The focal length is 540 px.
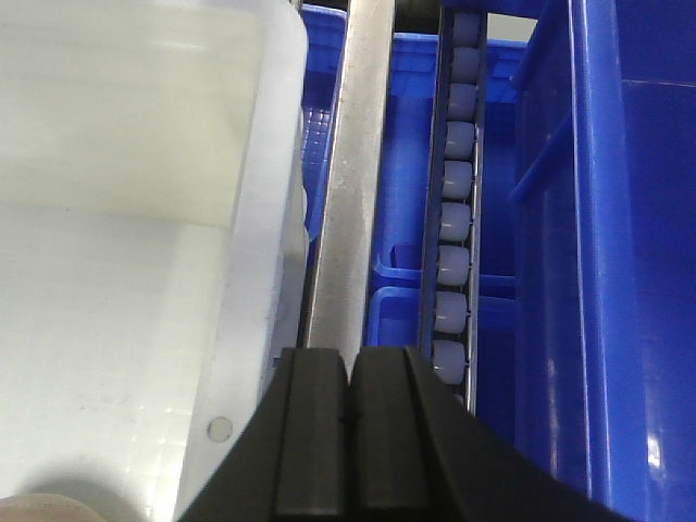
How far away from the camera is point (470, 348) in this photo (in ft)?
1.249

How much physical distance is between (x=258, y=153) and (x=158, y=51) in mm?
85

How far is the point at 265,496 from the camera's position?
7.4 cm

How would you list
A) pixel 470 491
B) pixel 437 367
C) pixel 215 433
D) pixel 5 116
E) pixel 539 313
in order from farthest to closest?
pixel 437 367 > pixel 539 313 > pixel 5 116 > pixel 215 433 > pixel 470 491

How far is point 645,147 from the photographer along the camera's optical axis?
0.425 m

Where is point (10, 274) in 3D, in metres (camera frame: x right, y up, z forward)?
(-0.232, -0.018, 0.368)

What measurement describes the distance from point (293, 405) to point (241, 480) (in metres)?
0.020

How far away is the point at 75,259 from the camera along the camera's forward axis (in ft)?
1.227

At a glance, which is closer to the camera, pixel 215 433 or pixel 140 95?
pixel 215 433

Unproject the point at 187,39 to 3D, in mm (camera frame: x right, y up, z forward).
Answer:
(-67, 85, 220)

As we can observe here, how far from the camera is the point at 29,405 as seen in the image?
13.45 inches

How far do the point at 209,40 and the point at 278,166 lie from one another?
7.7 cm

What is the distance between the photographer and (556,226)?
1.037 feet

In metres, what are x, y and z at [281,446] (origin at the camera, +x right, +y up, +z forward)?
(-0.011, -0.031, 0.084)

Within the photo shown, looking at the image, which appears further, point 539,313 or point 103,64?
point 539,313

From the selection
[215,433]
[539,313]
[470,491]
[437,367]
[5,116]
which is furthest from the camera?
[437,367]

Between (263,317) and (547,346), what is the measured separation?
0.207m

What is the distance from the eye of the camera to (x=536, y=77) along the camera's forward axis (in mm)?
393

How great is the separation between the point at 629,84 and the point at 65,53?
0.406 metres

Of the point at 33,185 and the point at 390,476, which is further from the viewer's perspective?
the point at 33,185

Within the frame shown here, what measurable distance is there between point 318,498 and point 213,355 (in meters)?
0.089

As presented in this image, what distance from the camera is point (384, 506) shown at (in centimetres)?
7.7

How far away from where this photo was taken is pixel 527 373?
34.4cm
